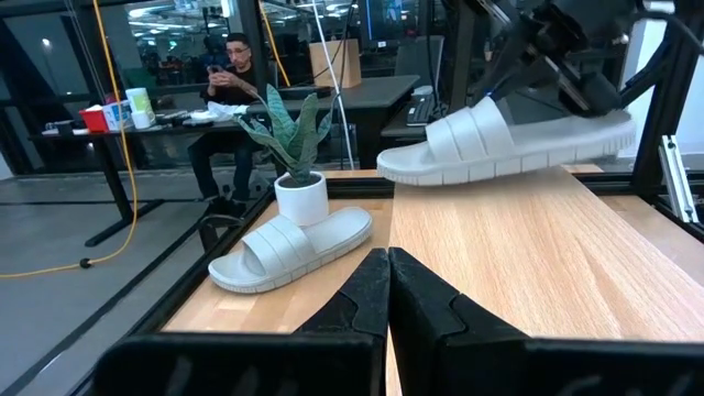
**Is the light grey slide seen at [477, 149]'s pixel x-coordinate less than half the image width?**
no

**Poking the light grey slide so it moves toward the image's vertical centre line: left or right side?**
right

